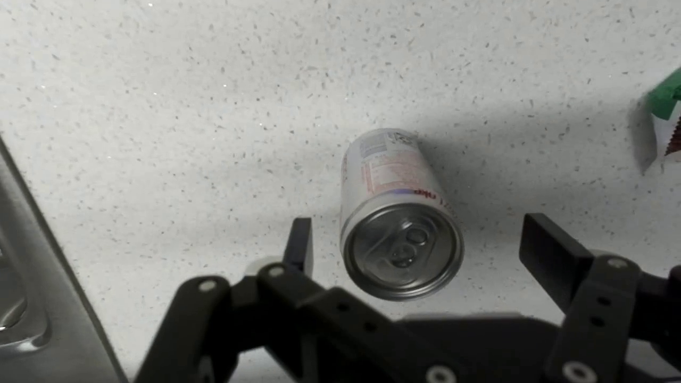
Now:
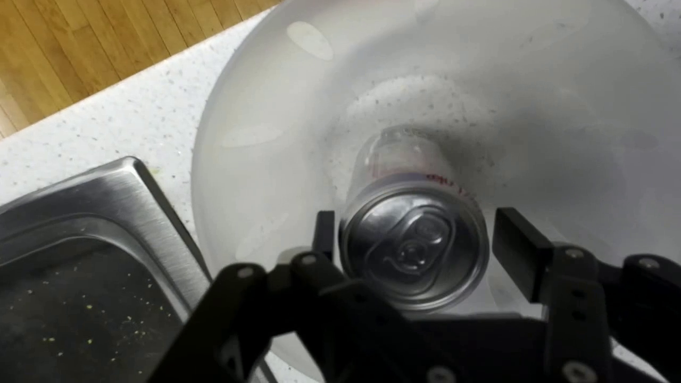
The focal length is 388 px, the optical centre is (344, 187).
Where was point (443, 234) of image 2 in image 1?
moved
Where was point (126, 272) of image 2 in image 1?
out of view
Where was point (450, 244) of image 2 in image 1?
moved
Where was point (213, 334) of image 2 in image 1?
on the gripper
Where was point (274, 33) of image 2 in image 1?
out of view
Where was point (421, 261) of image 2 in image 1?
moved
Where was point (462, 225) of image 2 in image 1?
moved
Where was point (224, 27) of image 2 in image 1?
out of view
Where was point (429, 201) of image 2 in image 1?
moved
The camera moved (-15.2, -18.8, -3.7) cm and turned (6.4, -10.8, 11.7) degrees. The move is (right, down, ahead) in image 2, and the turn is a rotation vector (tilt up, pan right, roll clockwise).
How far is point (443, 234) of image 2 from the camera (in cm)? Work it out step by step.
In image 1: it moved, so can't triangulate
Estimated depth ≈ 13.8 cm
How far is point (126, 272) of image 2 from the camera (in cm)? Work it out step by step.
In image 1: out of view, so can't triangulate
Estimated depth ≈ 44.5 cm
